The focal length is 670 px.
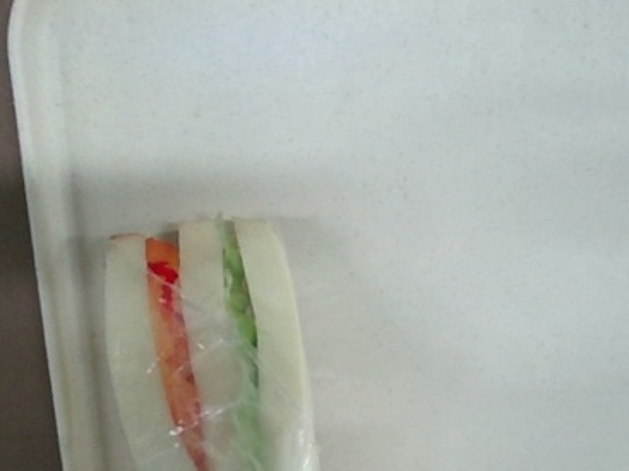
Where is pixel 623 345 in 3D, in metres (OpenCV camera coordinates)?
(0.108, 0.039, 0.229)

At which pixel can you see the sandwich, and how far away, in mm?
[208, 410], 144 mm

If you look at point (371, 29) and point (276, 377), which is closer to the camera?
point (276, 377)

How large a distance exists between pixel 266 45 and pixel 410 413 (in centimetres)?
12.7

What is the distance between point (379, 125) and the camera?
0.678 ft

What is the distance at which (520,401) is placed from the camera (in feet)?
0.747

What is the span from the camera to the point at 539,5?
0.677 feet

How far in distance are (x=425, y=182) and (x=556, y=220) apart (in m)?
0.046

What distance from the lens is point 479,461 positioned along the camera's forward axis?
0.230m

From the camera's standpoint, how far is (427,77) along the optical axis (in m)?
0.206

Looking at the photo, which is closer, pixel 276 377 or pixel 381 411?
pixel 276 377

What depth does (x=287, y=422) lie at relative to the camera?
0.144 m

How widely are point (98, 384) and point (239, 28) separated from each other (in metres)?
0.117

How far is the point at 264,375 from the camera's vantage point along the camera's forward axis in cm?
15.0

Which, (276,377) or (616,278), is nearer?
(276,377)

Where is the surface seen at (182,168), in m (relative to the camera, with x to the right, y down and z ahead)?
(-0.039, -0.019, 0.202)

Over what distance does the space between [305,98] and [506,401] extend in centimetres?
12.3

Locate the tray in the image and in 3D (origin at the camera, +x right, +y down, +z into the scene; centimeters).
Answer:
[593,237], at (9.3, 0.1, 22.1)

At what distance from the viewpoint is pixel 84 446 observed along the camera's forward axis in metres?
0.212
